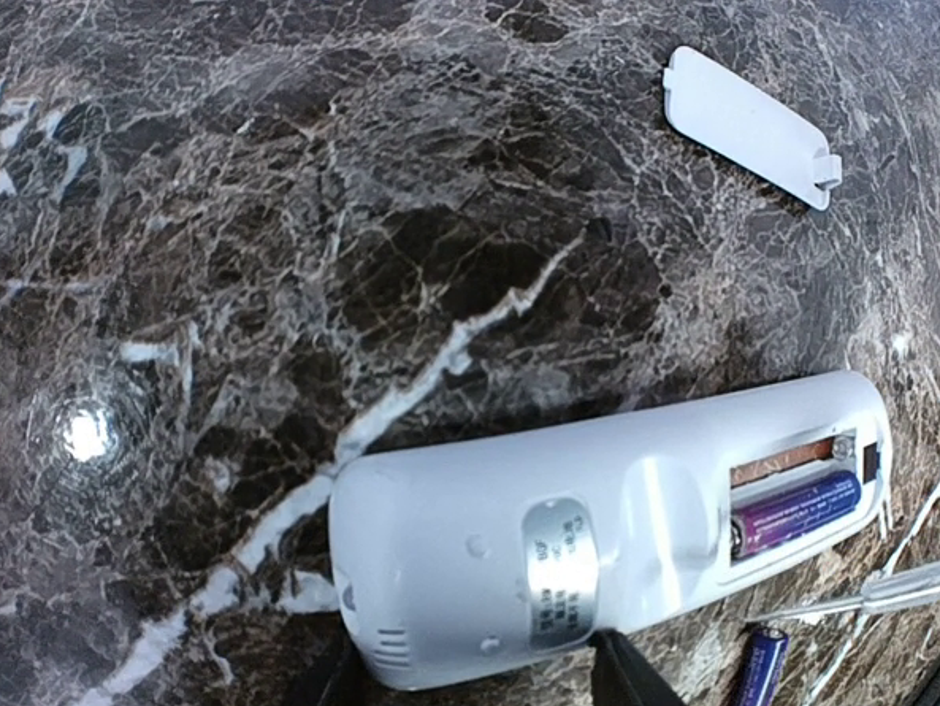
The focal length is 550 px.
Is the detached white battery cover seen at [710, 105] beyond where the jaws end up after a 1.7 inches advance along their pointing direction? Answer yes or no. Yes
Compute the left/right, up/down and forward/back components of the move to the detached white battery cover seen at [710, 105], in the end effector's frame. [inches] Right by 2.3 inches, up by 4.0 inches, forward by 2.9 inches
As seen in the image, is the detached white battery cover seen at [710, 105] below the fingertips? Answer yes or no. No
